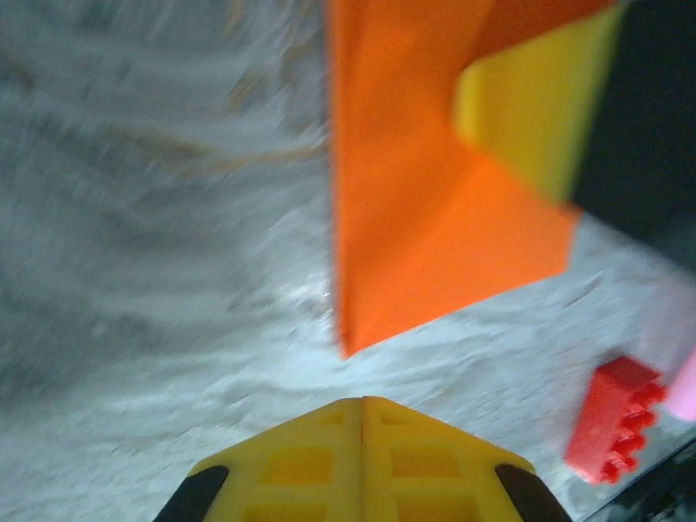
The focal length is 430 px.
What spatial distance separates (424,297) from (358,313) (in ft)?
0.081

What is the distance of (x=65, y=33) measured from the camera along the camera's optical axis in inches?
2.62

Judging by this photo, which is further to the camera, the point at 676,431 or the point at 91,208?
the point at 676,431

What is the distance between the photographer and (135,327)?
0.089 meters

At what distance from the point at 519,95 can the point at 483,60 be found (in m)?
0.015

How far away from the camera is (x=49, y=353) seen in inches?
3.25

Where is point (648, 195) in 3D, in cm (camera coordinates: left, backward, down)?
(-5.4, -7.7, -1.2)

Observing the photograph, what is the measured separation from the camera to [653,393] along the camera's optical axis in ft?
0.677

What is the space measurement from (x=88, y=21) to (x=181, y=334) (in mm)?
61

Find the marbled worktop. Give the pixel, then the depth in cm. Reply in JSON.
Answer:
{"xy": [152, 283], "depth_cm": 8.8}

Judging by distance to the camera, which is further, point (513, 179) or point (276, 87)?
point (513, 179)

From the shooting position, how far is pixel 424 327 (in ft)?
0.445

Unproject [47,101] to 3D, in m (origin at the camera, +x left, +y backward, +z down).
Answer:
(0.050, -0.069, -0.026)

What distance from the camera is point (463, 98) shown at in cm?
10.5

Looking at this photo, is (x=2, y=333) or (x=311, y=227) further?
(x=311, y=227)

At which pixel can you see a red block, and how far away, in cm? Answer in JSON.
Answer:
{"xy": [612, 422], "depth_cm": 20.8}

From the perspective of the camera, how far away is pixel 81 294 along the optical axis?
8.2 cm

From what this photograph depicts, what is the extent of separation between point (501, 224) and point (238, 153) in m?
0.084

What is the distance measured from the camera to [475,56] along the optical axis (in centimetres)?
10.5
